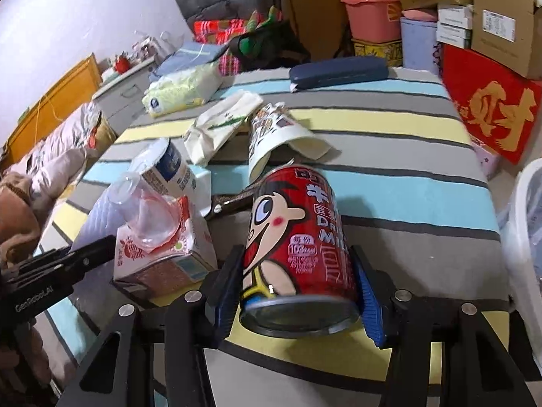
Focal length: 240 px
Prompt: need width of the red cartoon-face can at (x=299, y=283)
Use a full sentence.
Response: The estimated width of the red cartoon-face can at (x=299, y=283) is 4.4 cm.

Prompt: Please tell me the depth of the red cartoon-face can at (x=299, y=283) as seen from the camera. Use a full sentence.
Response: Measured from the camera, the red cartoon-face can at (x=299, y=283) is 7.8 cm away.

